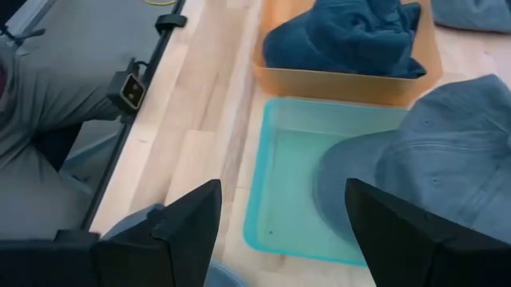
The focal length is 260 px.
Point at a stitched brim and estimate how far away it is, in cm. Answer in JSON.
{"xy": [348, 162], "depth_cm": 34.6}
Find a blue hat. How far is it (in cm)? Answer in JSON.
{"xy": [480, 15], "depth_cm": 42.0}
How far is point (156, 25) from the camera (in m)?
0.498
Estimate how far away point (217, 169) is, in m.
0.364
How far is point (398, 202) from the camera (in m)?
0.079
